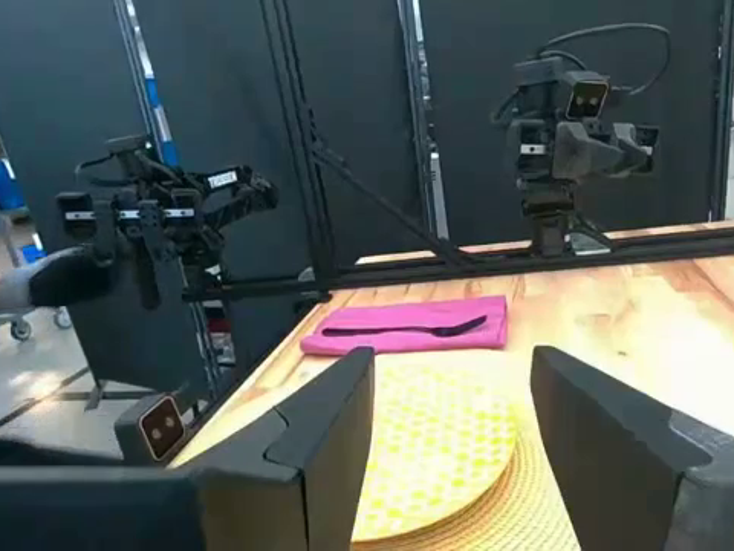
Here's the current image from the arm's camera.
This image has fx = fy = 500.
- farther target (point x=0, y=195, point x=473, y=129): point x=0, y=195
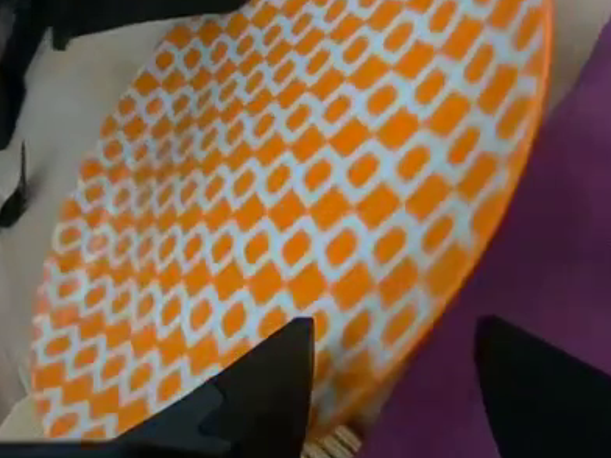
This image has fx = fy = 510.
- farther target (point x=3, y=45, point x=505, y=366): point x=3, y=45
